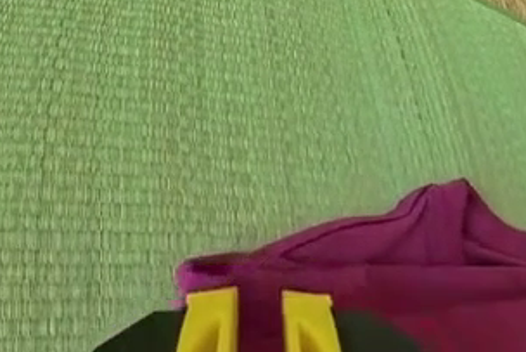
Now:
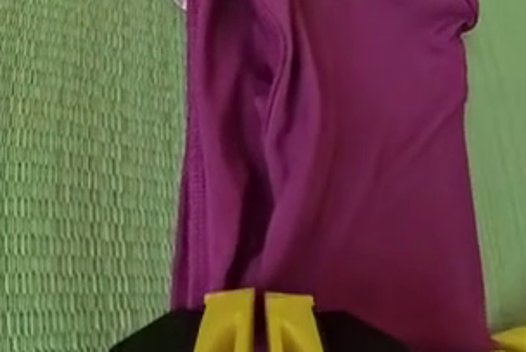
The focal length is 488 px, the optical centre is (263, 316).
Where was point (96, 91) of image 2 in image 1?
out of view
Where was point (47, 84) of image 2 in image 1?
out of view
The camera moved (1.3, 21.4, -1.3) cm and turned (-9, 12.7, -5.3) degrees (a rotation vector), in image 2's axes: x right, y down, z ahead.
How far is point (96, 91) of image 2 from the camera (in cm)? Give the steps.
Same point in image 1: out of view, so can't triangulate
Depth by eye ~ 19.0 cm
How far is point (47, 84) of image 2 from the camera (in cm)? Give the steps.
Same point in image 1: out of view, so can't triangulate
Depth by eye ~ 17.7 cm
